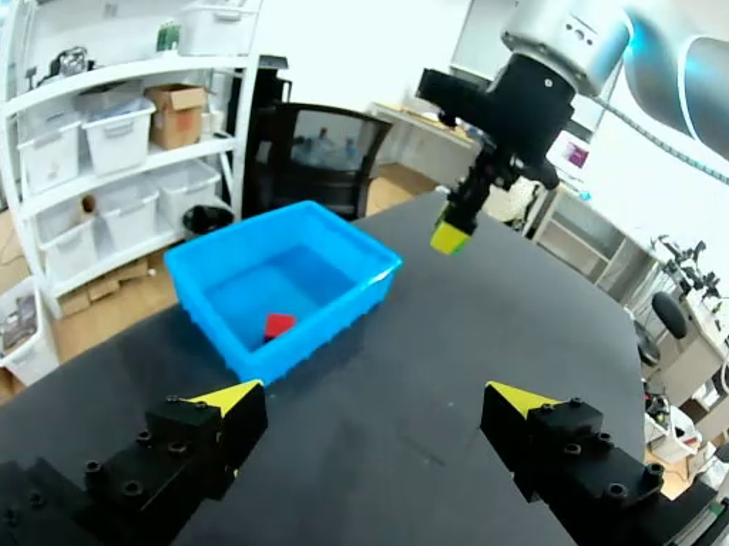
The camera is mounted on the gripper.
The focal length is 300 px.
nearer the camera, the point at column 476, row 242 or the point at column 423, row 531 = The point at column 423, row 531.
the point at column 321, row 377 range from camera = 29.3 cm.
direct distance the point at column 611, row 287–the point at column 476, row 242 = 271.3 cm.
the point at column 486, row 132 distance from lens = 19.5 cm.
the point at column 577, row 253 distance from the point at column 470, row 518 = 298.5 cm.
